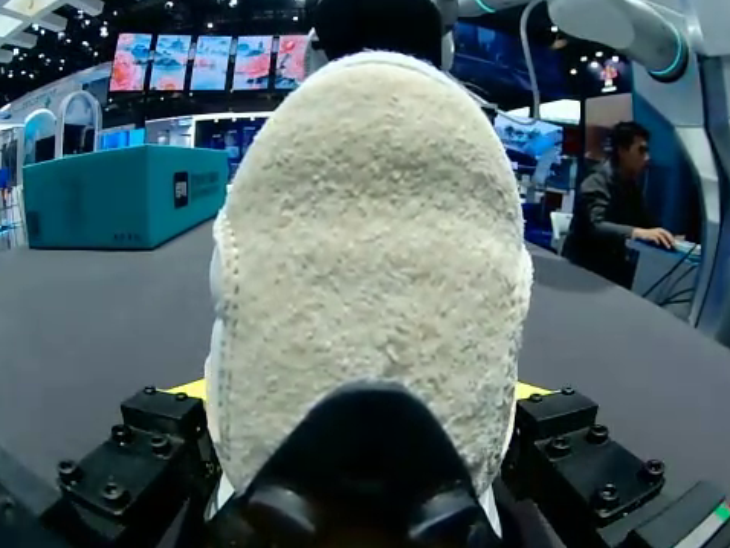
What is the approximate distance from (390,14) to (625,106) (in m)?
4.846

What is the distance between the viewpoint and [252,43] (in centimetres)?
401.9

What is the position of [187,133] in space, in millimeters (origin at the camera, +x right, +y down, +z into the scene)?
(-2923, -2249, 4334)

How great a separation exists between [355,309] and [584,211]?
1.504 meters

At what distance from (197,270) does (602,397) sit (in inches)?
14.27

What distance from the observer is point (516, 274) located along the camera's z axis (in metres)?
0.057

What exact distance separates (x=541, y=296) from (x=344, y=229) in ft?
0.964

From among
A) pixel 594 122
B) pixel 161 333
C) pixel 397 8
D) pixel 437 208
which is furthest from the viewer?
pixel 594 122

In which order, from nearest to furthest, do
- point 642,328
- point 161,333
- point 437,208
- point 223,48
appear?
point 437,208
point 161,333
point 642,328
point 223,48

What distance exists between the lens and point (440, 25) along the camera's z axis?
13.0 cm

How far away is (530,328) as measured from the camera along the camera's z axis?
0.731 ft

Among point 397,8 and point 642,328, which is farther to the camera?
point 642,328

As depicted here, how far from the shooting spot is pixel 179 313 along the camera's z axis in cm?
21.6

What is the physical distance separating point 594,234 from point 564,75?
156.91 inches

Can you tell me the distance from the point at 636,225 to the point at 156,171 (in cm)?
177.5

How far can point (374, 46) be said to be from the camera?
0.476 ft

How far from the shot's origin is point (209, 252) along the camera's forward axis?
1.235 feet

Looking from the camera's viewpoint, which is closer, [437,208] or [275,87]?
[437,208]

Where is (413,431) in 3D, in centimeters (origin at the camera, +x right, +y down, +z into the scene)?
(0.8, 2.7, 5.0)

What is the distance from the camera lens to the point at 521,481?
0.206 ft

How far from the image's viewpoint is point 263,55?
4128mm

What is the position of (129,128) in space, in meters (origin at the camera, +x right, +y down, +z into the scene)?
(-4.058, -2.406, 4.007)

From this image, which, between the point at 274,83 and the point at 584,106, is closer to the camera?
the point at 584,106
